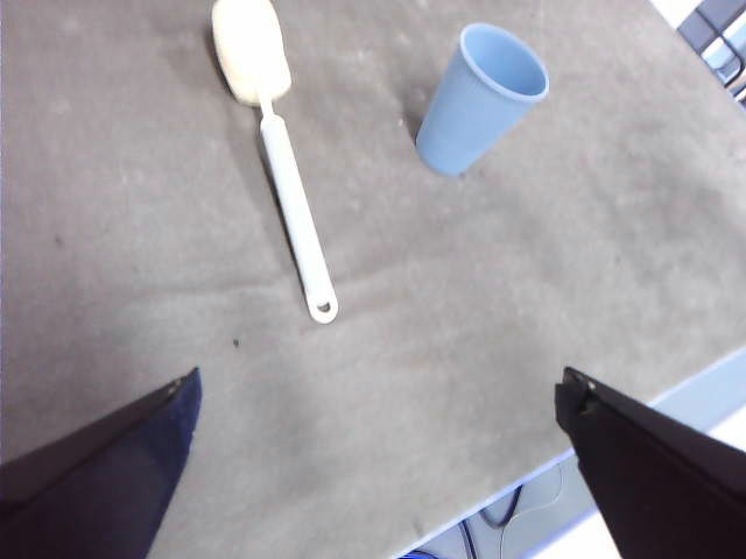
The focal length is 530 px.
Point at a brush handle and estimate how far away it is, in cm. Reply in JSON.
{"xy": [294, 203], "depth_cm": 38.1}
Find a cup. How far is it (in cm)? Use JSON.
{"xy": [474, 80], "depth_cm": 39.7}
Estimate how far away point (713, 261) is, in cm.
60.3
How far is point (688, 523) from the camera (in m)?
0.087
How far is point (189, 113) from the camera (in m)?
0.412
